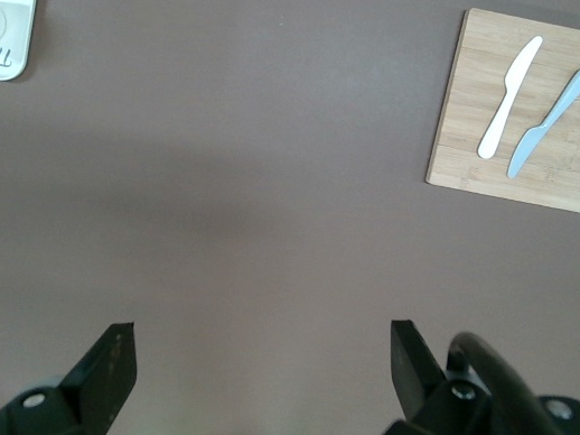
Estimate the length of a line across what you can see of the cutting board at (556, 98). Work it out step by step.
True size ~ 24.0 cm
Opposite edges: (536, 203), (570, 28)
Size in the image = sqrt((570 - 536)**2 + (203 - 28)**2) = 178 px
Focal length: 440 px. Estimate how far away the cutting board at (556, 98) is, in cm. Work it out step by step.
Distance = focal length * true size / size in the image = 440 * 24.0 / 178 = 59.3 cm
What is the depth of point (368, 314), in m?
0.639
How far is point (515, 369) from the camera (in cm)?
65.0
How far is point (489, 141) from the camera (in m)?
0.592
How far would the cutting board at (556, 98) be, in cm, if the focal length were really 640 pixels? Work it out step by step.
Distance = focal length * true size / size in the image = 640 * 24.0 / 178 = 86.3 cm
